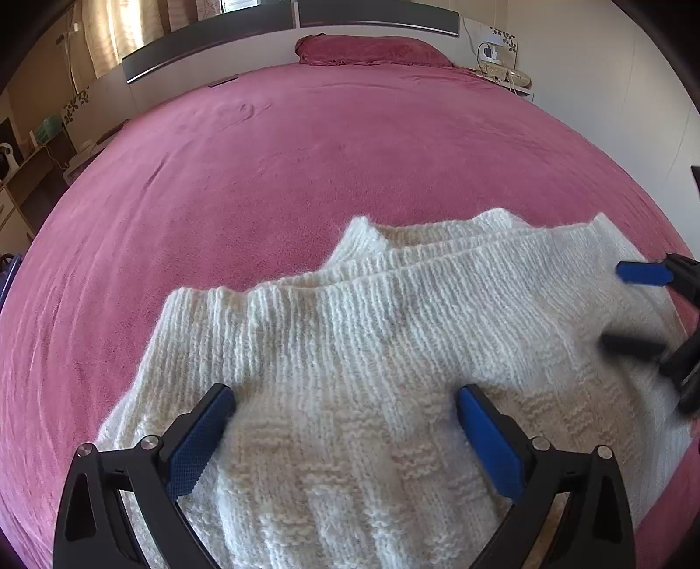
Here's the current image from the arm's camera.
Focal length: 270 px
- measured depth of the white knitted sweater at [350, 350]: 12.1 cm
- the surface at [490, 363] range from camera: 11.2 cm
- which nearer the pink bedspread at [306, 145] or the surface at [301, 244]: the surface at [301, 244]
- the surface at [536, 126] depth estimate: 37.8 cm
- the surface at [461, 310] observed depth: 12.8 cm
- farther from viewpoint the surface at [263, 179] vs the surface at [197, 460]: the surface at [263, 179]
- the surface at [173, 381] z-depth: 11.2 cm
